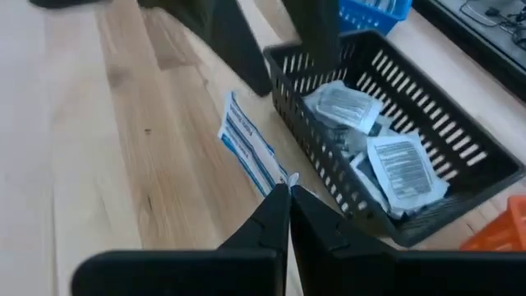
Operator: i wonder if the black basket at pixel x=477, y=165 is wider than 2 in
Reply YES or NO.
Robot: YES
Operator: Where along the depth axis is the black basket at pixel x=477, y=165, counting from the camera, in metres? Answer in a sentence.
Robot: In this image, the depth of the black basket at pixel x=477, y=165 is roughly 0.181 m.
